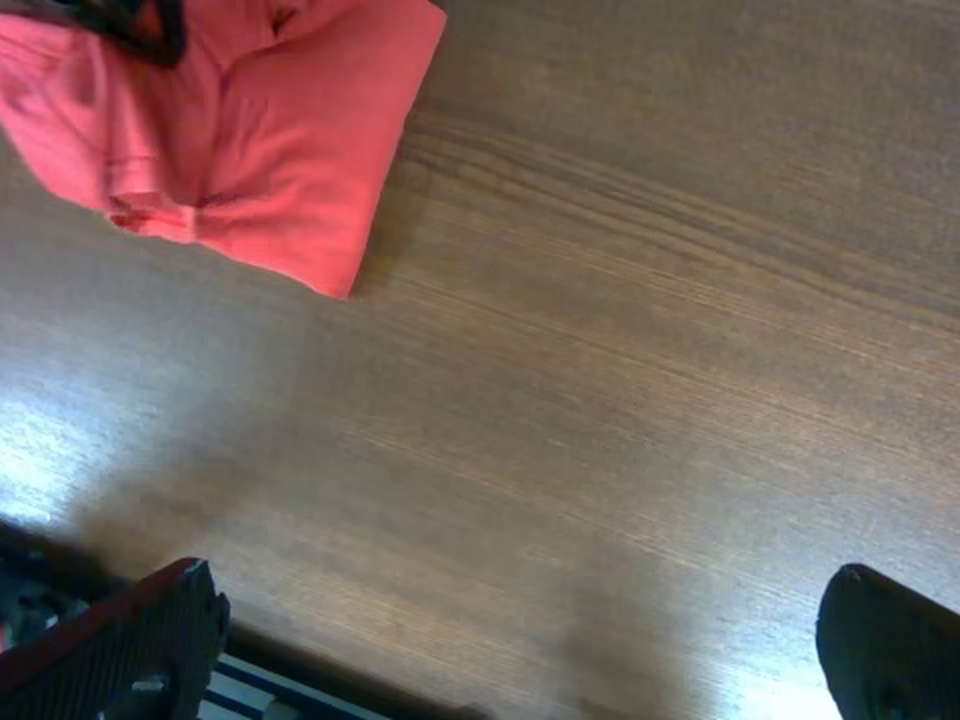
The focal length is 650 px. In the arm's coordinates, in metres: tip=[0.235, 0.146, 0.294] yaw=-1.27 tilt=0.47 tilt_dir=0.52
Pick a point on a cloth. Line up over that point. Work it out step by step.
Cloth: pixel (229, 151)
Where the gripper would land: (575, 428)
Gap right in the image ≈ -0.201 m
Gap up in the image ≈ 0.164 m
Image right, in the arm's axes = (cos(yaw), sin(yaw)) = (cos(-1.27), sin(-1.27)) = (0.296, -0.955)
Image up, in the arm's axes = (-sin(yaw), cos(yaw)) = (0.955, 0.296)
Move = gap right × image right + gap up × image up = -0.201 × (0.296, -0.955) + 0.164 × (0.955, 0.296) = (0.097, 0.240) m
Target = tip + move = (0.235, 0.146) + (0.097, 0.240) = (0.332, 0.386) m
Length of the move = √(0.097² + 0.240²) = 0.259 m
Lined up to begin with (within 0.02 m)? 0.259 ≥ 0.02, so no
